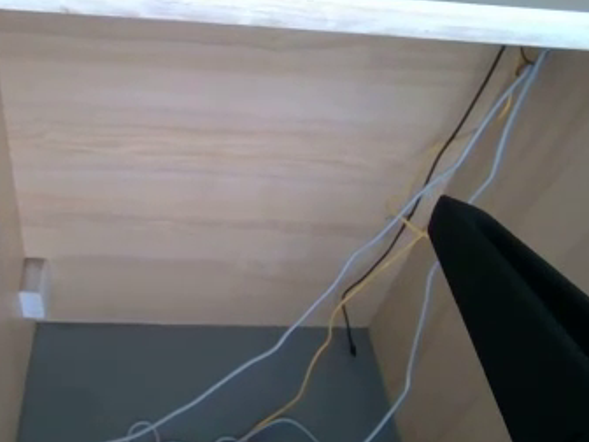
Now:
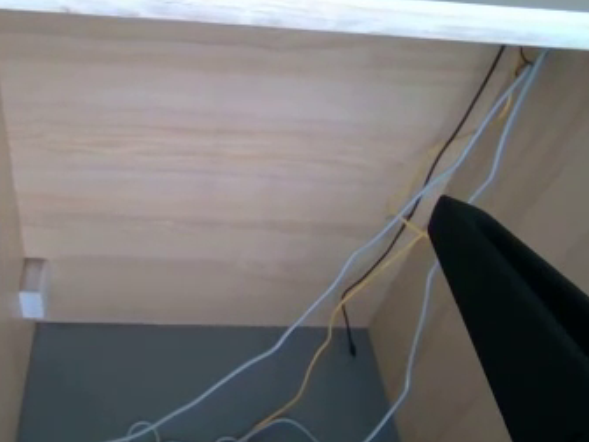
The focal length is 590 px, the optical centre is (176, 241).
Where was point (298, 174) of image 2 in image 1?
[299, 174]
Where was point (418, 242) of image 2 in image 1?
[418, 242]
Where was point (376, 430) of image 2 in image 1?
[376, 430]
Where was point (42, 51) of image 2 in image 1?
[43, 51]
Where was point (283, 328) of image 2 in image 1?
[283, 328]
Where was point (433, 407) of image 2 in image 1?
[434, 408]
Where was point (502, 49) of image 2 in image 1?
[502, 50]
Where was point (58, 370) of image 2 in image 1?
[58, 370]
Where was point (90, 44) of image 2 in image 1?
[90, 44]
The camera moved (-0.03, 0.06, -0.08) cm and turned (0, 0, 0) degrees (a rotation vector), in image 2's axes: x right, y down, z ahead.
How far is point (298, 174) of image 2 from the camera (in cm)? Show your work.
In image 1: (299, 174)
Lens distortion: small
Corrected for the turn = (299, 174) rotated by (0, 0, 0) degrees = (299, 174)
Parallax in x = 299 − 298 = 1 px, too small to triangulate
Depth by eye ≈ 95.2 cm
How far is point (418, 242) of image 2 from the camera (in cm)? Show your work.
In image 1: (418, 242)
Lens distortion: small
Corrected for the turn = (418, 242) rotated by (0, 0, 0) degrees = (418, 242)
Parallax in x = 418 − 418 = 0 px, too small to triangulate
Depth by eye ≈ 106.3 cm
